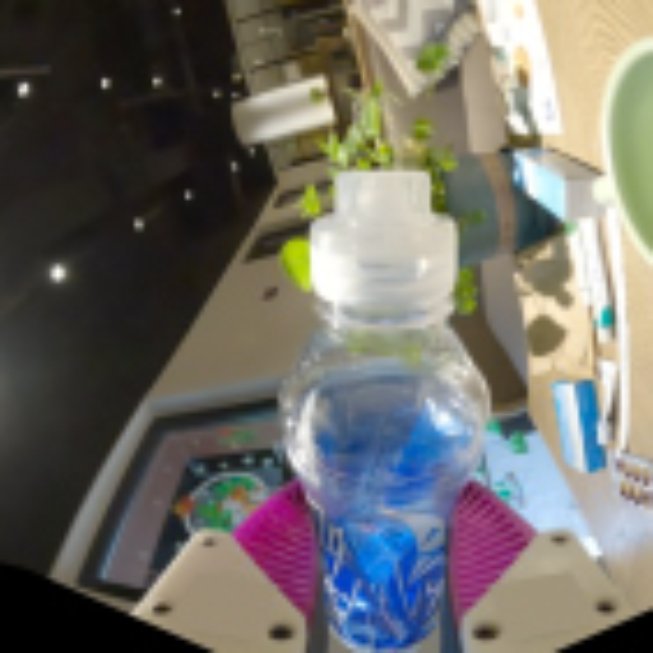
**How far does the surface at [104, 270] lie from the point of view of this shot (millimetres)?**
2681 mm.

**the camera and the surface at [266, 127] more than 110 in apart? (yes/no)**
Yes.

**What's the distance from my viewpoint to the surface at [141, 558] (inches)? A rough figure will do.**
54 in.

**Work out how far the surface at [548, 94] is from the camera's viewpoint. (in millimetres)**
299 mm.

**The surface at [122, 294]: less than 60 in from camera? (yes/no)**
No.

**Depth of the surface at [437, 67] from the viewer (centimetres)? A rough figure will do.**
40 cm.

